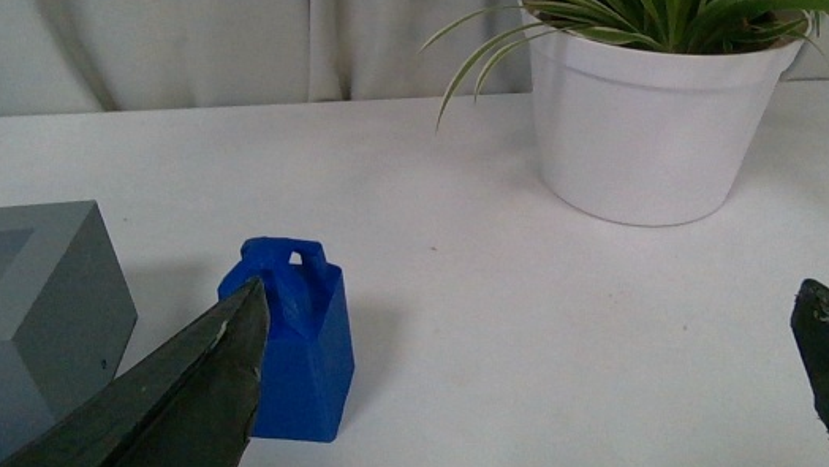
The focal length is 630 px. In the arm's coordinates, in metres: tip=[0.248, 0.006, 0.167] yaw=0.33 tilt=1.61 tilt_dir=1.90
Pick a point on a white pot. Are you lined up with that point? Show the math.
White pot: pixel (655, 121)
Going straight down, the gripper lands: below the picture
Offset right in the picture ≈ 0.101 m
Offset up in the picture ≈ 0.258 m
Picture right, in the arm's axes = (cos(yaw), sin(yaw)) = (cos(0.33), sin(0.33)) = (0.946, 0.324)
Picture up, in the arm's axes = (-sin(yaw), cos(yaw)) = (-0.324, 0.946)
Move = offset right × picture right + offset up × picture up = 0.101 × (0.946, 0.324) + 0.258 × (-0.324, 0.946) = (0.012, 0.277) m
Target = tip + move = (0.248, 0.006) + (0.012, 0.277) = (0.260, 0.283) m
Length of the move = √(0.012² + 0.277²) = 0.277 m
Lined up (within 0.02 m)? 0.277 ≥ 0.02, so no
